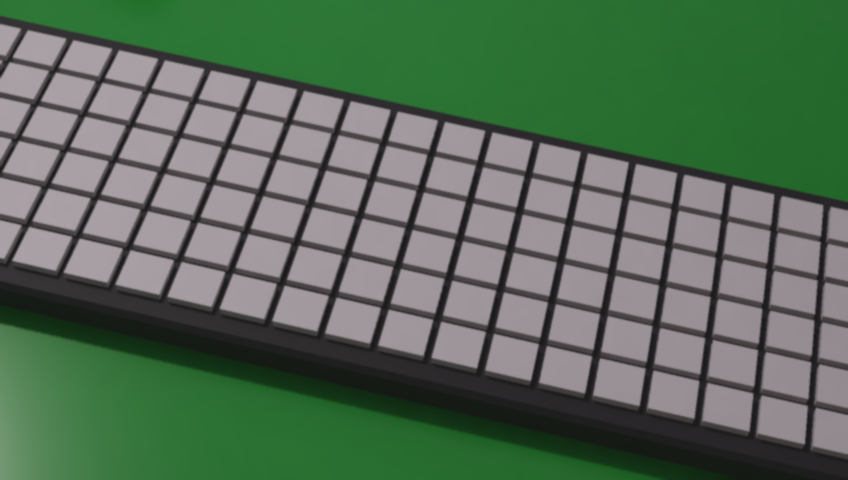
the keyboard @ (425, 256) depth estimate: 22.5 inches.
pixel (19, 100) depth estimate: 23.9 inches.
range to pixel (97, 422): 21.1 inches.
